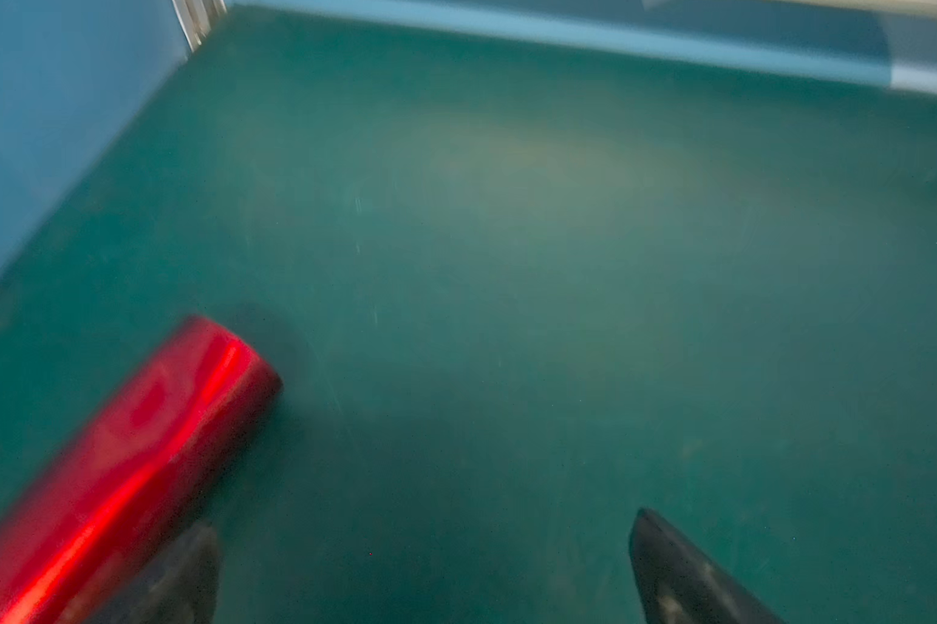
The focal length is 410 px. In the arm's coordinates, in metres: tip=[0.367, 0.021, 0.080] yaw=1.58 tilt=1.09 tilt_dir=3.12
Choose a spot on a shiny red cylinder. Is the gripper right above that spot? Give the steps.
Shiny red cylinder: at (119, 475)
Where the gripper would land: (407, 570)
Offset right in the picture ≈ -0.094 m
Offset up in the picture ≈ 0.022 m
Picture right, in the arm's axes = (cos(yaw), sin(yaw)) = (cos(1.58), sin(1.58)) = (-0.009, 1.000)
Picture up, in the arm's axes = (-sin(yaw), cos(yaw)) = (-1.000, -0.009)
Move = offset right × picture right + offset up × picture up = -0.094 × (-0.009, 1.000) + 0.022 × (-1.000, -0.009) = (-0.021, -0.094) m
New position = tip + move = (0.367, 0.021) + (-0.021, -0.094) = (0.346, -0.073) m
Length of the move = √((-0.021)² + (-0.094)²) = 0.096 m
Lined up (within 0.02 m)? 0.096 ≥ 0.02, so no
